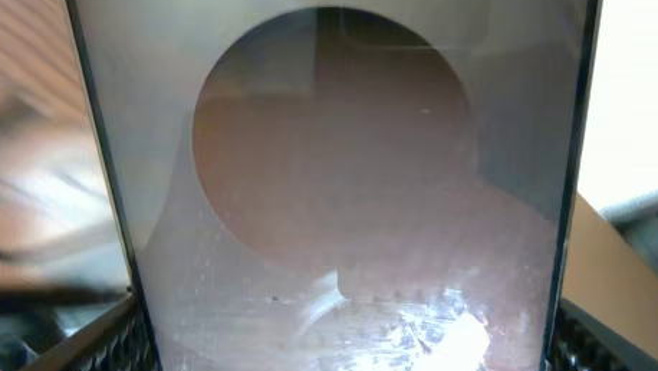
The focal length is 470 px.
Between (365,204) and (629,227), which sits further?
(629,227)

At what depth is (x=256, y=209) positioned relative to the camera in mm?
86

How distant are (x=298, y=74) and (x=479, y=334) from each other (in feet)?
0.20

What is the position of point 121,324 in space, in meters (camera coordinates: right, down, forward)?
(-0.037, 0.025, 0.087)

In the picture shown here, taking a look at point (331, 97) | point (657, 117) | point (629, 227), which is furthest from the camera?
point (629, 227)

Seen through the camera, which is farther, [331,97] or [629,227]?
[629,227]

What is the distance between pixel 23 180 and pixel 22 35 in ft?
0.45

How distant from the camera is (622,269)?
0.91 meters

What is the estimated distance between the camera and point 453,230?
84 millimetres

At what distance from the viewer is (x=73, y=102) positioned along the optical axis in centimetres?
30.7

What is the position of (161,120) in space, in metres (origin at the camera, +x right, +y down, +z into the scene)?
(-0.028, -0.011, 0.081)

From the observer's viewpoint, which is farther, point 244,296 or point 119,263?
point 119,263

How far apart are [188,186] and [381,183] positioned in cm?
3.4

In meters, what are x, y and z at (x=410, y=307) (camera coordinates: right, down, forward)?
(0.016, 0.023, 0.090)

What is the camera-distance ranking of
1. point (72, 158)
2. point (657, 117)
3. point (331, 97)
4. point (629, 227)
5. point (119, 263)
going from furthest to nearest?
point (629, 227) > point (657, 117) > point (119, 263) > point (72, 158) > point (331, 97)

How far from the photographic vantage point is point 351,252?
0.09m

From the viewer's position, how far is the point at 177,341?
97mm

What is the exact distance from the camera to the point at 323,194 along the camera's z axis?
84mm

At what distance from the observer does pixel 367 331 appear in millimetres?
93

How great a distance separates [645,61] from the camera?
1.868 ft

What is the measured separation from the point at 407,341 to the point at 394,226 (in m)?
0.03

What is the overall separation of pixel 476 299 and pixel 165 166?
0.204 ft
